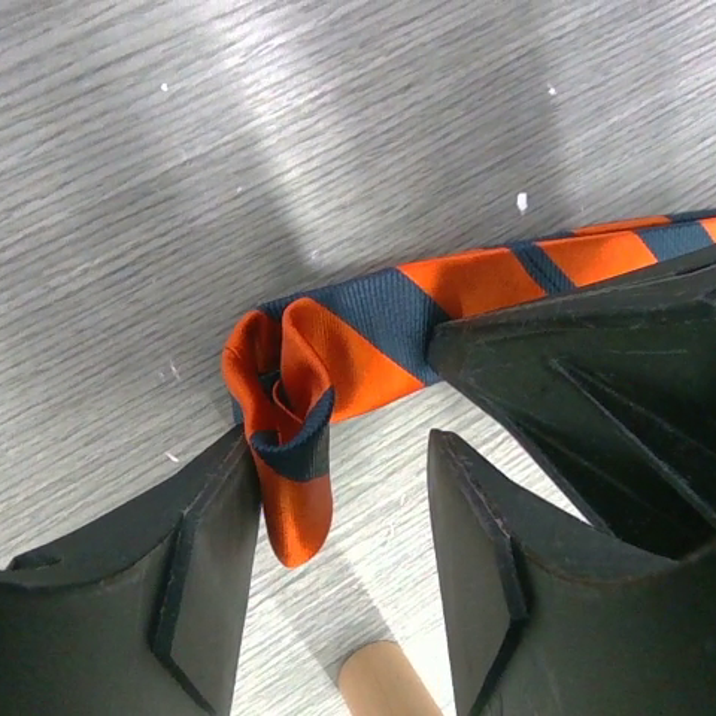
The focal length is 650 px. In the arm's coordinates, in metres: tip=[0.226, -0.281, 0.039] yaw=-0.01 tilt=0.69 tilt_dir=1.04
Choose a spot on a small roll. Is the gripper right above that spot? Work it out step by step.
Small roll: pixel (382, 686)
Going straight down, the gripper lands at: (322, 420)
Error right in the image ~ 0.019 m
Error up in the image ~ -0.089 m
Image right, in the arm's axes = (cos(yaw), sin(yaw)) = (cos(-0.01), sin(-0.01)) = (1.000, -0.010)
Image up, in the arm's axes = (-sin(yaw), cos(yaw)) = (0.010, 1.000)
Move = error right * image right + error up * image up = 0.019 * (1.000, -0.010) + (-0.089) * (0.010, 1.000) = (0.018, -0.089) m
Goal = tip + move = (0.226, -0.281) + (0.018, -0.089) = (0.244, -0.370) m
Length of the move = sqrt(0.018**2 + (-0.089)**2) = 0.091 m
Lined up (within 0.02 m)? 0.091 >= 0.02, so no
